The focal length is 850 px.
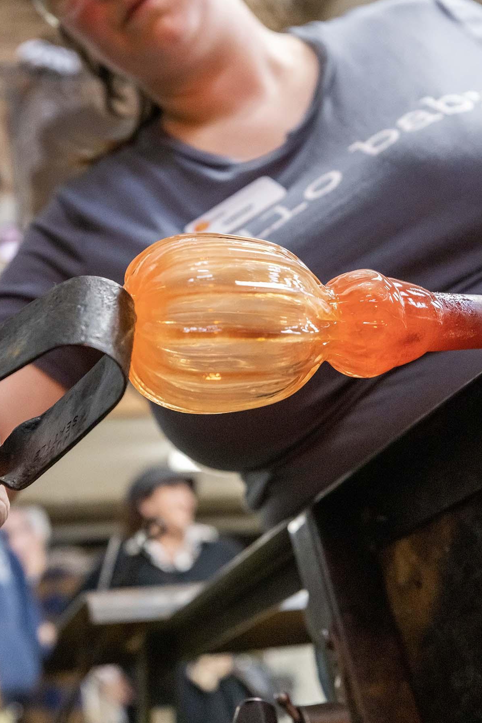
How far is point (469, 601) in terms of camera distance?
1.70 feet

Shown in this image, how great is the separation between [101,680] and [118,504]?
137 inches

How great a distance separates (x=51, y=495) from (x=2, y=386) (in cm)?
603

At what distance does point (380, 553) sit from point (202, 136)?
1.48 feet

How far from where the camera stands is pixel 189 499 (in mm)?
3138

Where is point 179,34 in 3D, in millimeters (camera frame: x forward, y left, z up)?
(808, 60, 321)

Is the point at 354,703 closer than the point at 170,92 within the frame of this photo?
Yes

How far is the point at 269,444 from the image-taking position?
0.69 m

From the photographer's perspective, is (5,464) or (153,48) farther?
(153,48)

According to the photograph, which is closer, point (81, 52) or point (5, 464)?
point (5, 464)

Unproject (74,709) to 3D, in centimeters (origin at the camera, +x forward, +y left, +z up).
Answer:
(311, 60, -124)

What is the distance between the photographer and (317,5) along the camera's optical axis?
644 centimetres

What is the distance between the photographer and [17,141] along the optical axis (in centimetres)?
473

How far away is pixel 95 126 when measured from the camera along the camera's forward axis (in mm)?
4685

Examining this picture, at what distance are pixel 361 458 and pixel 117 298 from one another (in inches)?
13.4

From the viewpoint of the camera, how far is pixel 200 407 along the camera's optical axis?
1.47ft

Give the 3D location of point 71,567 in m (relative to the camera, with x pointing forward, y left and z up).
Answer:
(4.47, 0.88, -1.06)

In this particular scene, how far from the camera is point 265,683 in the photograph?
129 inches

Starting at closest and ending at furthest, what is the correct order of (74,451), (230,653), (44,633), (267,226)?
(267,226) < (230,653) < (44,633) < (74,451)

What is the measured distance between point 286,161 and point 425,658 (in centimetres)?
42

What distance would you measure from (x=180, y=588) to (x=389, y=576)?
87 cm

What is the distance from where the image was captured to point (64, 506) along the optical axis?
6.70 m

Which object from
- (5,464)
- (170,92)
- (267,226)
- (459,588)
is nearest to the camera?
(5,464)
